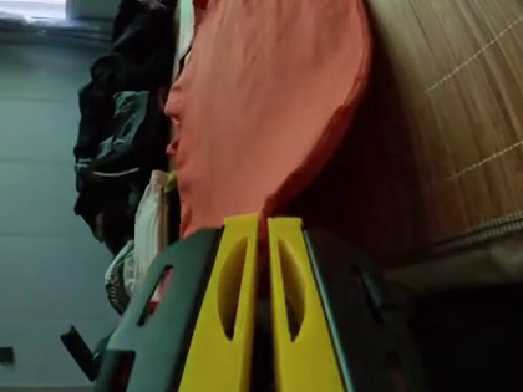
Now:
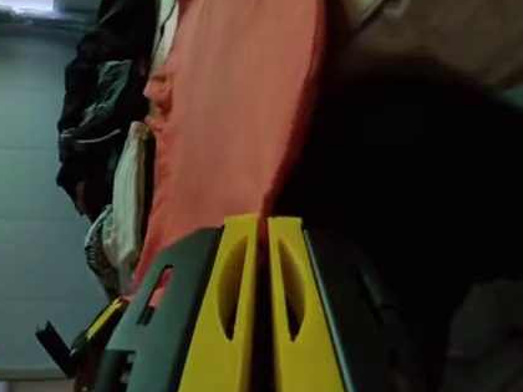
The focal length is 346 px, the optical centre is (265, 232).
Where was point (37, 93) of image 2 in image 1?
[52, 105]
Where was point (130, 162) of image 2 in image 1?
[152, 213]
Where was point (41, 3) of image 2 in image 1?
[53, 11]
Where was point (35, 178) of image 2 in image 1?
[52, 195]
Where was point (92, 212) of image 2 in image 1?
[112, 243]
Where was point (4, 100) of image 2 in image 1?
[18, 112]
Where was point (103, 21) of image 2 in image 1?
[118, 44]
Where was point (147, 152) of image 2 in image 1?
[170, 201]
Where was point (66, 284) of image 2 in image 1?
[85, 302]
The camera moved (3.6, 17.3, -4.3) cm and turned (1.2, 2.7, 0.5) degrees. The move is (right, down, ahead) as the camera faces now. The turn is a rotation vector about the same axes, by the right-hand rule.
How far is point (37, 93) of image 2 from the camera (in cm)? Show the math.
Match in image 1: (52, 105)
Lens distortion: too large to triangulate
Depth ≈ 224.6 cm
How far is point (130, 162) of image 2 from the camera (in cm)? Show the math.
Match in image 1: (152, 213)
Lens distortion: too large to triangulate
Depth ≈ 93.6 cm
